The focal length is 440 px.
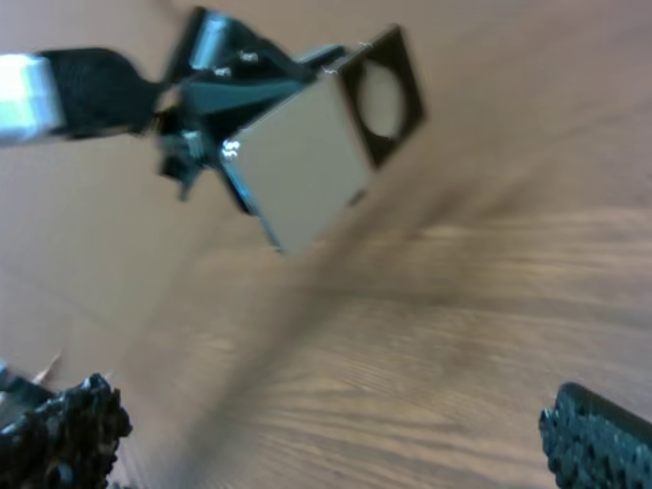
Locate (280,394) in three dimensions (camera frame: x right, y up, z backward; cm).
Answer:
(-4.3, -14.3, -42.3)

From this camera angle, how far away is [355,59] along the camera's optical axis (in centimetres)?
25.3

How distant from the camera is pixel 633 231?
256 mm

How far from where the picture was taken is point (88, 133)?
329mm

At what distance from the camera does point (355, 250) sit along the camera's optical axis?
49.3 cm

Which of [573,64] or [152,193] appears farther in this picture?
[152,193]

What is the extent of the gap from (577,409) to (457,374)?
214 millimetres

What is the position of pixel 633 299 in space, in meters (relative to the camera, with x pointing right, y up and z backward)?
(0.167, -0.030, -0.231)

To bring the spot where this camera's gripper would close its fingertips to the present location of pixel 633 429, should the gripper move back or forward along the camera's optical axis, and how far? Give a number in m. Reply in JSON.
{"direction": "back", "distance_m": 0.025}

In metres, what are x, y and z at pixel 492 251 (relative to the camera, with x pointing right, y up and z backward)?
(0.128, -0.006, -0.334)

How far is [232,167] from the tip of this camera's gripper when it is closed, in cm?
14.3

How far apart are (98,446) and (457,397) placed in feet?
0.772

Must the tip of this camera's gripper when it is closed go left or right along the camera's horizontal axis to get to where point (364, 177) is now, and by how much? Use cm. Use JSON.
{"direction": "right", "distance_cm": 2.1}

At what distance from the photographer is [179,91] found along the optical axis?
0.271 m

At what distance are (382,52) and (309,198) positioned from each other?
106mm

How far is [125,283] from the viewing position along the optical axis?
963 millimetres

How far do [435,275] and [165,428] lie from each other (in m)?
0.413

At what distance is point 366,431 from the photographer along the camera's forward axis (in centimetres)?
31.5

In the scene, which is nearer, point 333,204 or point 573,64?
point 333,204

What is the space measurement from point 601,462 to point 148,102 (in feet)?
1.130

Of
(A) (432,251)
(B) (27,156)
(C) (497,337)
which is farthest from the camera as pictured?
(B) (27,156)

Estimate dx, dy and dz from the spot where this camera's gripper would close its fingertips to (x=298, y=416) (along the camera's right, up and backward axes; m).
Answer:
(-0.027, -0.114, -0.288)

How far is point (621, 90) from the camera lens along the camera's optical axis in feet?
1.108

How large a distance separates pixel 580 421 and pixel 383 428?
0.788 feet

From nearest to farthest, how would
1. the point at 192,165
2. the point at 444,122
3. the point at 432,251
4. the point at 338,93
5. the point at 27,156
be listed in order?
the point at 338,93, the point at 192,165, the point at 432,251, the point at 444,122, the point at 27,156

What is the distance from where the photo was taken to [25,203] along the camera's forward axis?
888 millimetres

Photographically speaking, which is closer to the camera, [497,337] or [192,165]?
[497,337]
